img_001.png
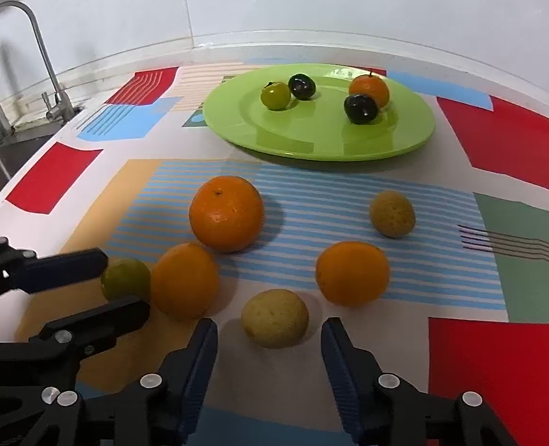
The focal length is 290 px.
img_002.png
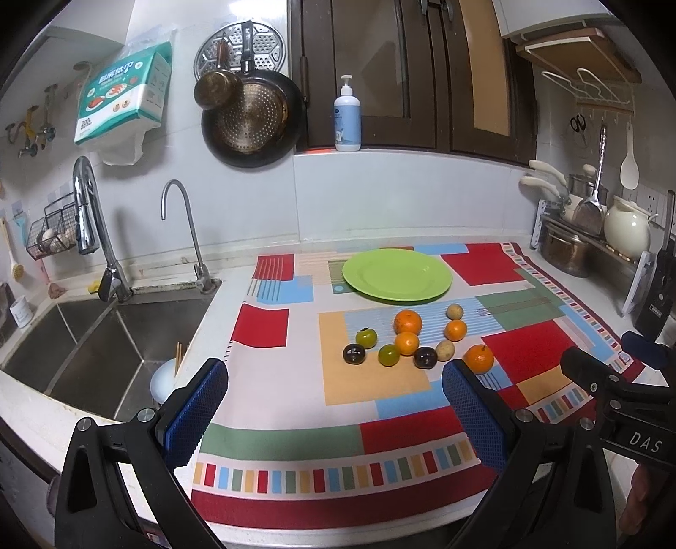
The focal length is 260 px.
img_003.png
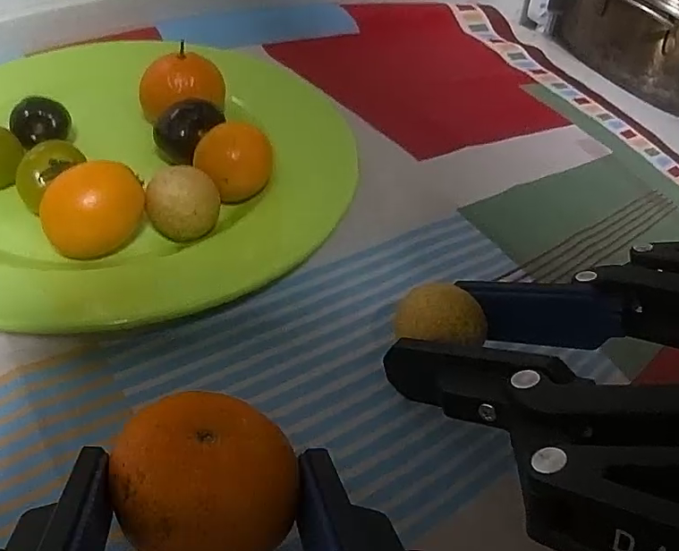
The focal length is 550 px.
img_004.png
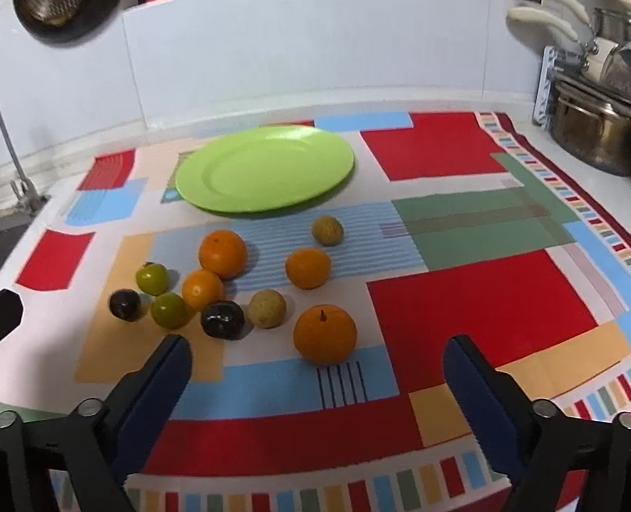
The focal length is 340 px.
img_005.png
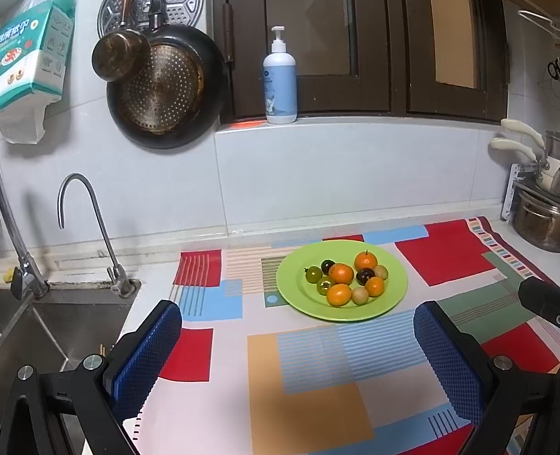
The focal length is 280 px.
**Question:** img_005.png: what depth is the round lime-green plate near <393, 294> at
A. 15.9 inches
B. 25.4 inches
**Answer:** A

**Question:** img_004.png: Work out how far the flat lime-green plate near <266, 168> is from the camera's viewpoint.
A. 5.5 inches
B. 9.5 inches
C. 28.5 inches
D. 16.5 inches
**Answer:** D

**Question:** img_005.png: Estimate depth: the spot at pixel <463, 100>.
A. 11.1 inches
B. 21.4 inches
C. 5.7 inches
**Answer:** B

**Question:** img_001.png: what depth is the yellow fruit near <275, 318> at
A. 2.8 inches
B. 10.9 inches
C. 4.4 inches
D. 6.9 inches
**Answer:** C

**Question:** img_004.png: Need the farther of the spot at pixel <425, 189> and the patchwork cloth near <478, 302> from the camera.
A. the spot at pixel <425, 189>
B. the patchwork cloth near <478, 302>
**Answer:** A

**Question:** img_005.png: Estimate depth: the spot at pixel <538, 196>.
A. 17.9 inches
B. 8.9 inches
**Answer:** A

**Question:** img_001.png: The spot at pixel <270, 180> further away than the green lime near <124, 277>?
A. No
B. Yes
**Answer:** B

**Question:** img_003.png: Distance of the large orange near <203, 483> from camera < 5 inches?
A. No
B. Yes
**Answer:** B

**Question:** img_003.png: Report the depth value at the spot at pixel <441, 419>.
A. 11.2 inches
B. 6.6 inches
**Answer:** B

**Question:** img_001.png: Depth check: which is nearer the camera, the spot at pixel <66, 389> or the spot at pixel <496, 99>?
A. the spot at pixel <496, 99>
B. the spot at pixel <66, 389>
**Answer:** B

